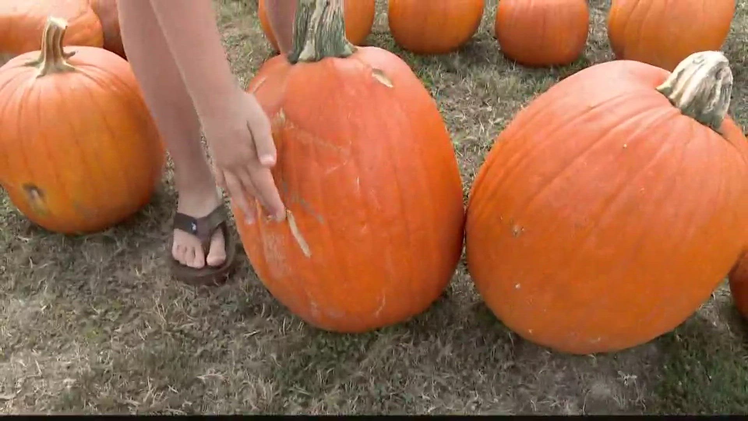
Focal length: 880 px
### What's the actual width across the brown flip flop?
approximately 4.0 in

